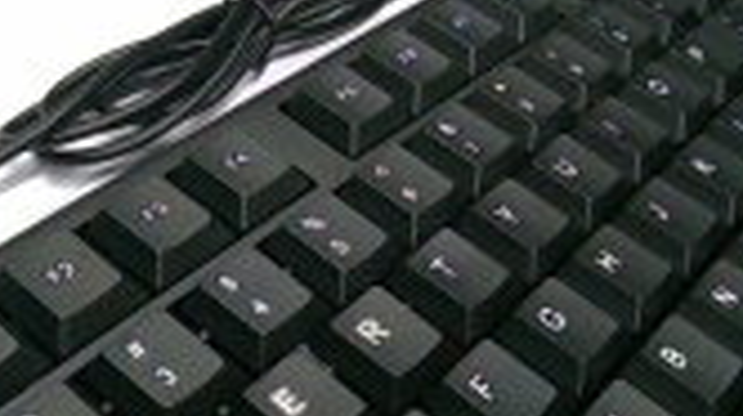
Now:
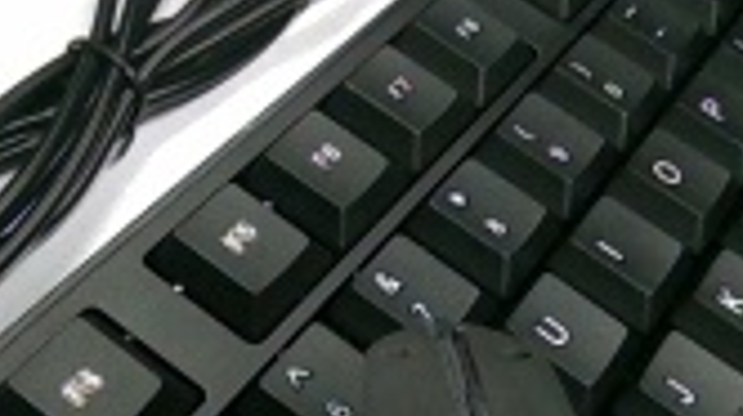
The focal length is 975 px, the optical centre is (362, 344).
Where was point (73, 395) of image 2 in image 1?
[232, 165]
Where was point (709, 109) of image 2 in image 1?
[694, 53]
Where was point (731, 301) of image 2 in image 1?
[702, 165]
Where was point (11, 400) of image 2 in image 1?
[190, 167]
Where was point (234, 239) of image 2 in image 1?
[343, 94]
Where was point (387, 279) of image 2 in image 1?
[447, 126]
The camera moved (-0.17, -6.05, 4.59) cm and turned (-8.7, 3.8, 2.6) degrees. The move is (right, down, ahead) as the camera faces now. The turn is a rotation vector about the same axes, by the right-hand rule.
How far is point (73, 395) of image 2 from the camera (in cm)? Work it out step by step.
In image 1: (232, 165)
Lens distortion: small
Without the rotation = (232, 165) rotated by (8.7, -3.8, -2.6) degrees = (147, 11)
Shift in y = 11 - 395 = -384 px
Pixels from centre = 11 - 344 = -333 px
Depth = (focal length * move down - pixels from centre * move ahead) / shift = (975 * (-6.05) - (-333) * 4.59) / (-384) = (-5898.75 - (-1528.47)) / (-384) = -4370.28 / (-384) = 11.4 cm
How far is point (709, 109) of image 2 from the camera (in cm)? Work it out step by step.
In image 1: (694, 53)
Lens distortion: small
Without the rotation = (694, 53) rotated by (8.7, -3.8, -2.6) degrees = (623, -124)
Shift in y = -124 - 109 = -233 px
Pixels from centre = -124 - 344 = -468 px
Depth = (focal length * move down - pixels from centre * move ahead) / shift = (975 * (-6.05) - (-468) * 4.59) / (-233) = (-5898.75 - (-2148.12)) / (-233) = -3750.63 / (-233) = 16.1 cm
